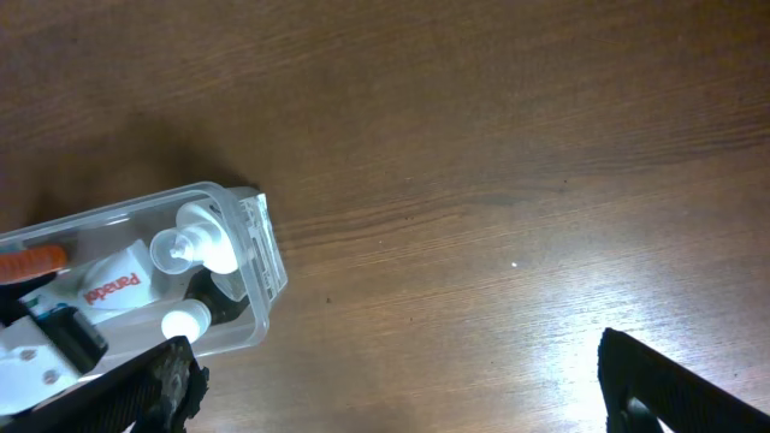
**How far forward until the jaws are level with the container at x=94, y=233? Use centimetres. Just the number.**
28.8

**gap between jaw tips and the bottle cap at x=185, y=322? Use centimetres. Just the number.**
24.5

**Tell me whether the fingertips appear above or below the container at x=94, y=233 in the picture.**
Below

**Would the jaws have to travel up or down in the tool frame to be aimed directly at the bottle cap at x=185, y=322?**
down

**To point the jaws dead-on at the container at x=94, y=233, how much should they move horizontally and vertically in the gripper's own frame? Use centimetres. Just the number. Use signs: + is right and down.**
[-30.4, 11.6]

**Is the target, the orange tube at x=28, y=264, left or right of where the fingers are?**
left

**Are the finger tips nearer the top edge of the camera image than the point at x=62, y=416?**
Yes

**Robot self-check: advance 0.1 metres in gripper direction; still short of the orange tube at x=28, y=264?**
Yes

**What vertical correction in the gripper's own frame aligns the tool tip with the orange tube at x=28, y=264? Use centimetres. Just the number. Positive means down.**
12.5

